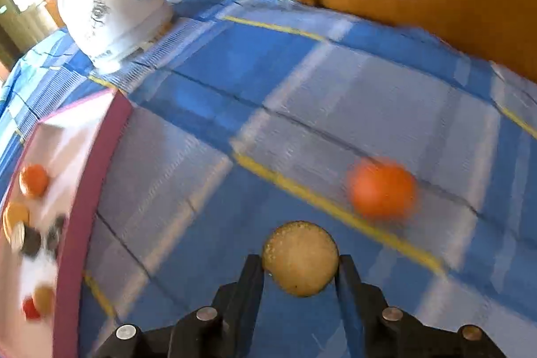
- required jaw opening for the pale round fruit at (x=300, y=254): 3.1 cm
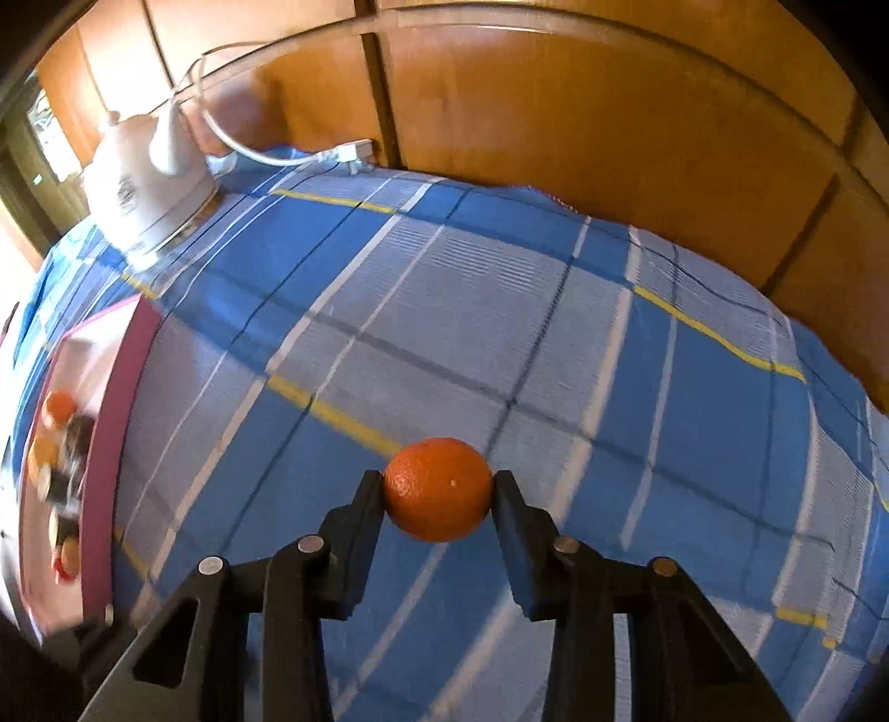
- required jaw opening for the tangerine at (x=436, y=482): 3.7 cm
